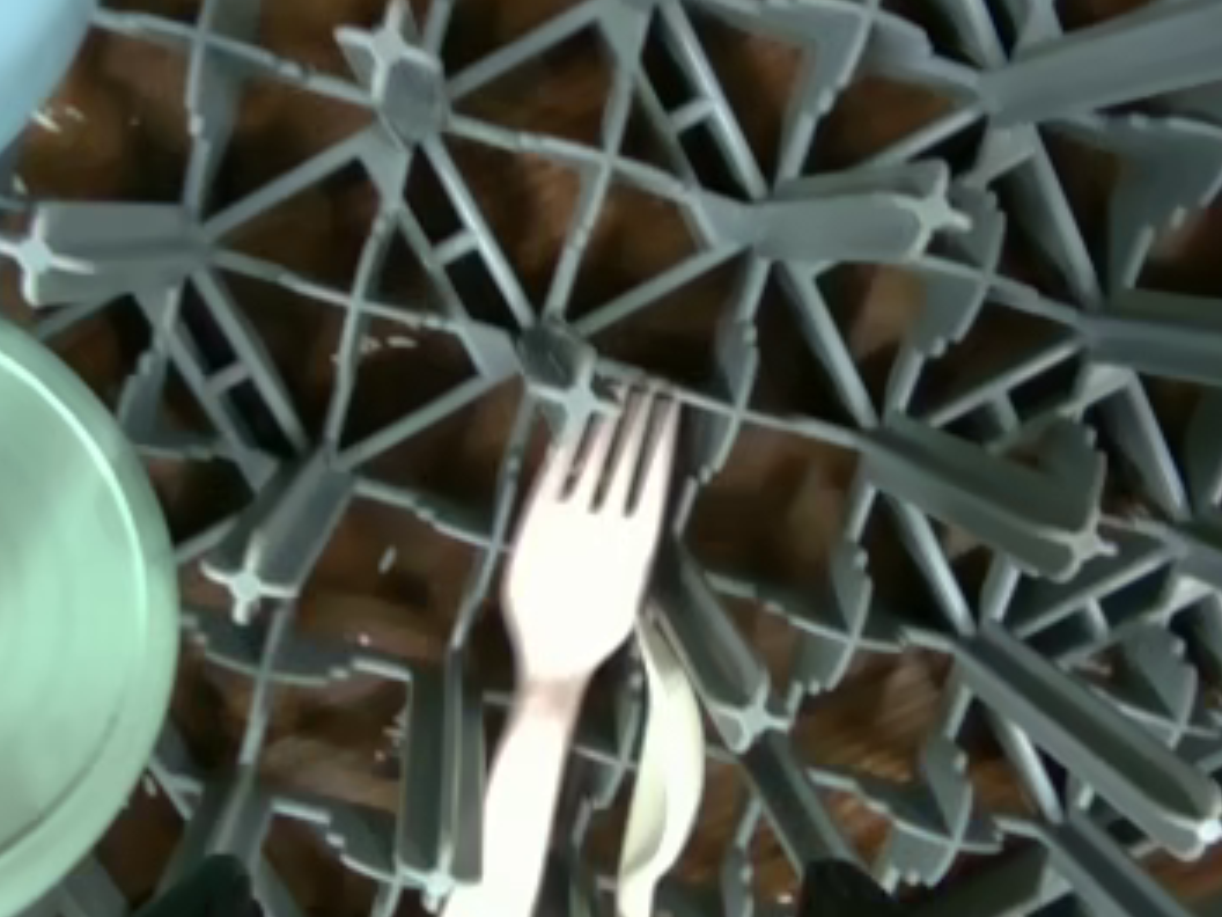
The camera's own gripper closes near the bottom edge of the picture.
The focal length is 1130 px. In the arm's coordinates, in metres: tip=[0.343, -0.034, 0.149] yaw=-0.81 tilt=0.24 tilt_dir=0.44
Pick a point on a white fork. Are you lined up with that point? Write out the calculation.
White fork: at (581, 564)
Where the gripper would land: (479, 526)
Error right in the picture ≈ 0.019 m
Error up in the picture ≈ -0.003 m
Picture right, in the arm's axes = (cos(yaw), sin(yaw)) = (cos(-0.81), sin(-0.81)) = (0.689, -0.724)
Picture up, in the arm's axes = (-sin(yaw), cos(yaw)) = (0.724, 0.689)
Move = error right × picture right + error up × picture up = 0.019 × (0.689, -0.724) + (-0.003) × (0.724, 0.689) = (0.011, -0.016) m
Goal = tip + move = (0.343, -0.034) + (0.011, -0.016) = (0.354, -0.050) m
Distance to move = √(0.011² + (-0.016)²) = 0.019 m
Lined up (within 0.02 m)? 0.019 < 0.02, so yes
